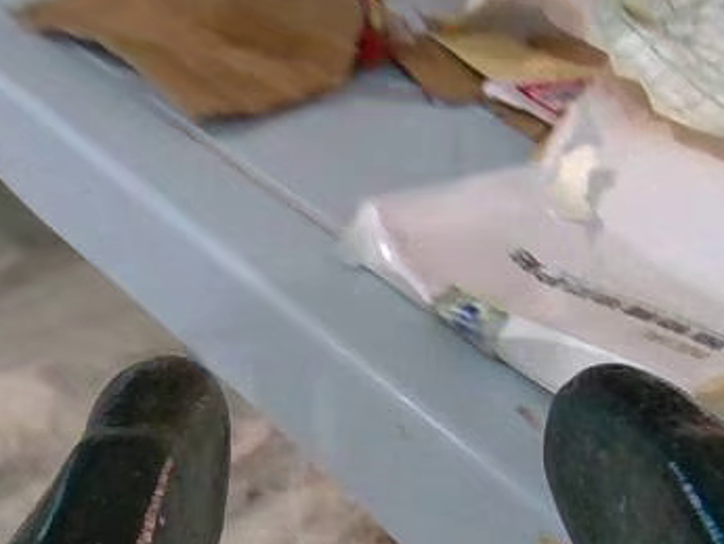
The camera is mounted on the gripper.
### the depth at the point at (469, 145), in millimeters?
305 millimeters.

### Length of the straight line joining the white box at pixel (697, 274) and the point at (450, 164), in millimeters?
87 millimeters.

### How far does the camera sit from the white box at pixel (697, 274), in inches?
9.8 inches.

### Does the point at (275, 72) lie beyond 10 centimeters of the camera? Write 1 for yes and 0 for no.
1

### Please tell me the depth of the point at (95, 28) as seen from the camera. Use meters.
0.314 meters.

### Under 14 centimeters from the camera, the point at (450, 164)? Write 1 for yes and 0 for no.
0

